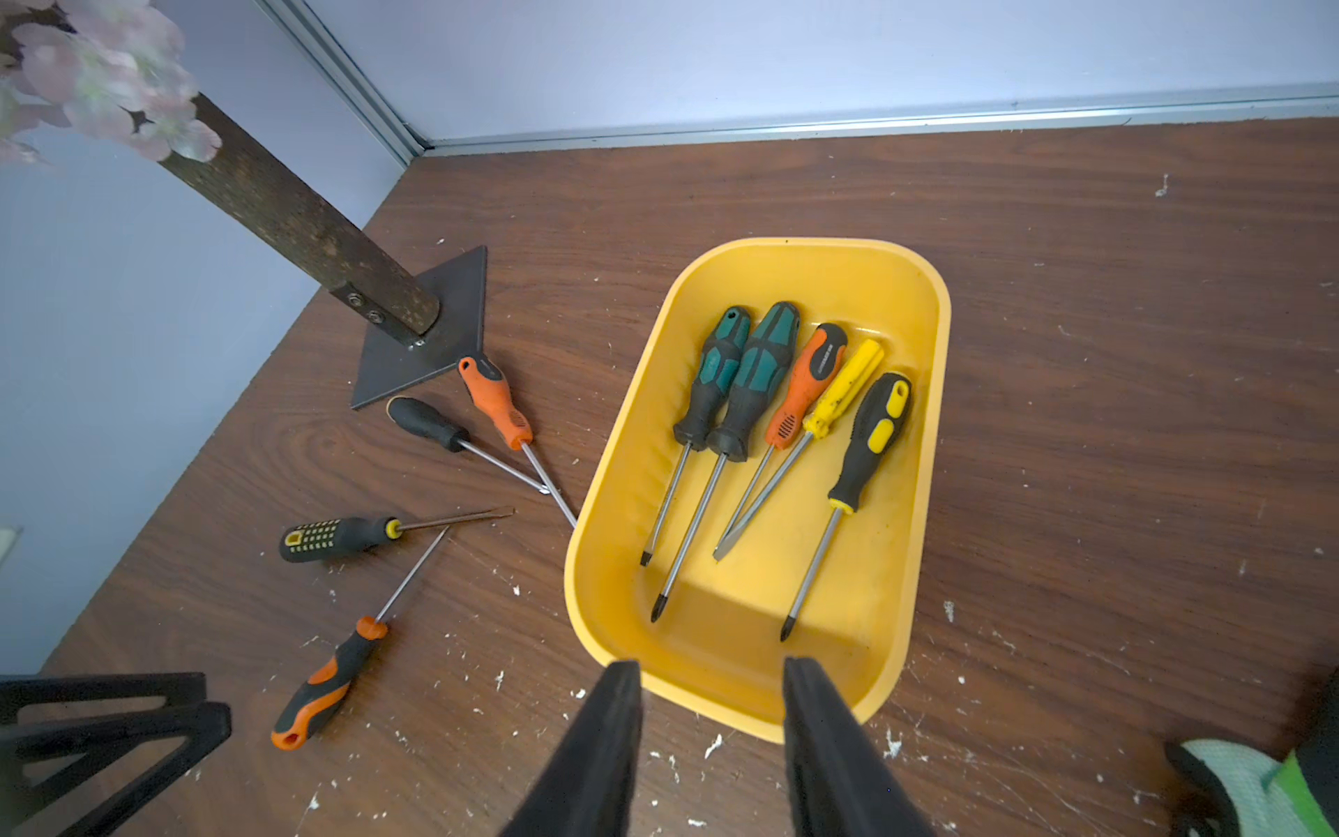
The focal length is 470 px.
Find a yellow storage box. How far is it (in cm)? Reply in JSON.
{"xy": [708, 655], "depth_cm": 26.5}
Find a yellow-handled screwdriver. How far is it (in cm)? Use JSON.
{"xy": [858, 370], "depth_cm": 29.3}
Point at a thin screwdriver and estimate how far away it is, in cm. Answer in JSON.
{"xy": [886, 408], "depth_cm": 27.2}
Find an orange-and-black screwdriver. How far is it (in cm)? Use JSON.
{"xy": [323, 692], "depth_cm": 31.2}
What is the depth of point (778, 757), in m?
0.238
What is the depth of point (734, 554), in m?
0.285
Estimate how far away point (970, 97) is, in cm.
38.2
